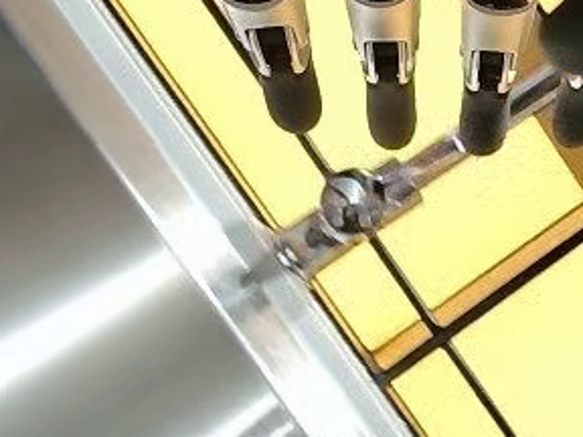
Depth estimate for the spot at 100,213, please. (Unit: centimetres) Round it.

Somewhere near 43 cm.

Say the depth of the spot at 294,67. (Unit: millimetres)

Around 166 mm.

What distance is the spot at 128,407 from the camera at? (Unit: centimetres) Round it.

Close to 41 cm.

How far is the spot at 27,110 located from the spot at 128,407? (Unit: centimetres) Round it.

Roughly 20 cm.

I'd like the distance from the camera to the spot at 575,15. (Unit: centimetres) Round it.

Maybe 6 cm.

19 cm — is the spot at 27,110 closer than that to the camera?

no

